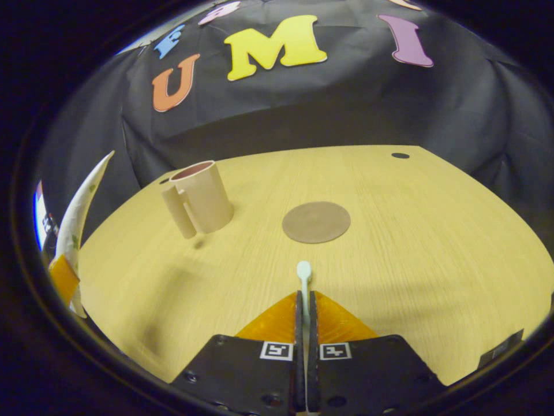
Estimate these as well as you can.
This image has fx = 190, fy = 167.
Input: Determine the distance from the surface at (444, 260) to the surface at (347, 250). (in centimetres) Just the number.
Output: 12.1
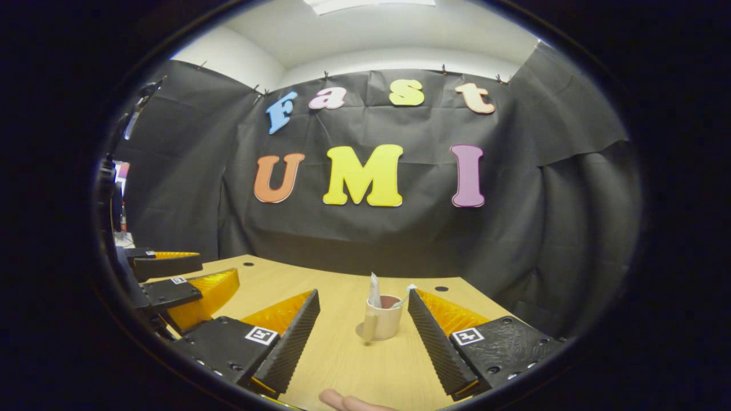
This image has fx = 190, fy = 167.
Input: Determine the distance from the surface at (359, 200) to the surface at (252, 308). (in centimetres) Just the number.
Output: 61.7
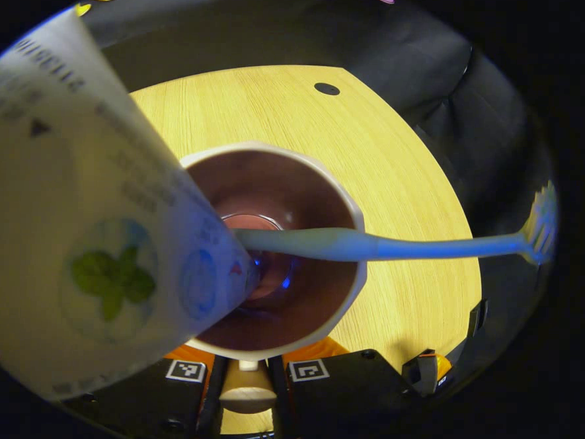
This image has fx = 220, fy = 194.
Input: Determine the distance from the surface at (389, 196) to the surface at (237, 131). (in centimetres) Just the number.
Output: 24.6
